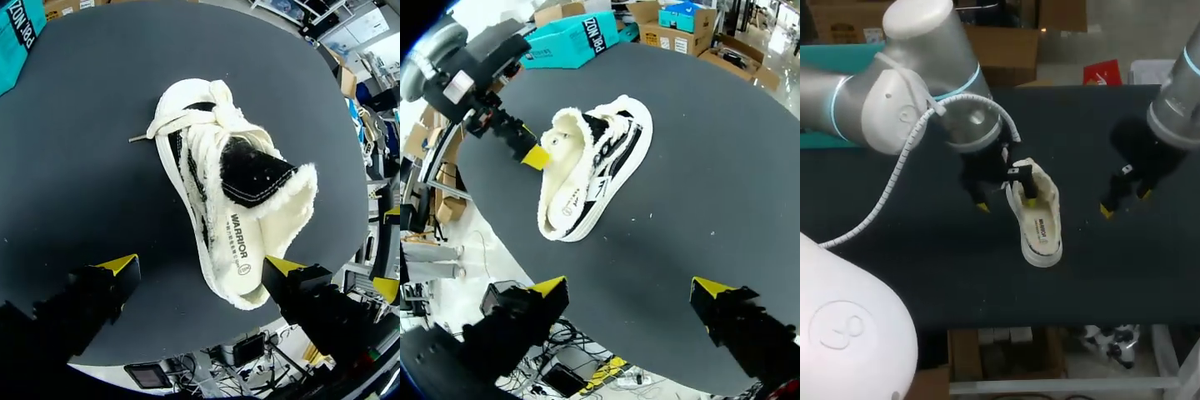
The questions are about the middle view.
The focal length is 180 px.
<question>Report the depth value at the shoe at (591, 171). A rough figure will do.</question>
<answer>19 cm</answer>
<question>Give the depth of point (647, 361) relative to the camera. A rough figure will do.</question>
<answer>18 cm</answer>
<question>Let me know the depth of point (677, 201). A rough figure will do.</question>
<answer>24 cm</answer>
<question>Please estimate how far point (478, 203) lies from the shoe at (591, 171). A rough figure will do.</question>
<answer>36 cm</answer>
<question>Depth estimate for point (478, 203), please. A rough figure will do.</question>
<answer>37 cm</answer>
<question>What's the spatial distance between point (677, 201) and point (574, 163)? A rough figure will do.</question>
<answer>16 cm</answer>
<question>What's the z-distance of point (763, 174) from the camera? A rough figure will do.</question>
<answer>20 cm</answer>
